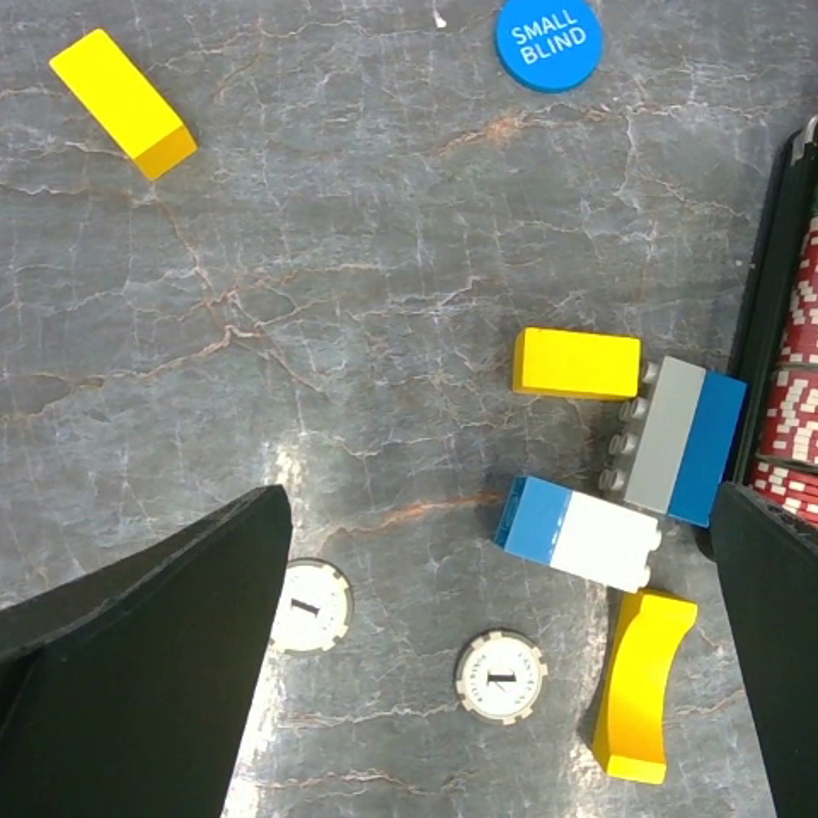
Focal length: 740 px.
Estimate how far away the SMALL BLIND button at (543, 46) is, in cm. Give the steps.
True span ≈ 5.0 cm
Opposite edges: (495, 46), (602, 46)
Apparent span = 602 - 495 = 107 px
Depth = focal length * true span / apparent span = 740 * 5.0 / 107 = 34.6 cm
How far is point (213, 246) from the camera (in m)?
0.314
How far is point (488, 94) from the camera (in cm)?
33.8
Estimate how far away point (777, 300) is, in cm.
32.0
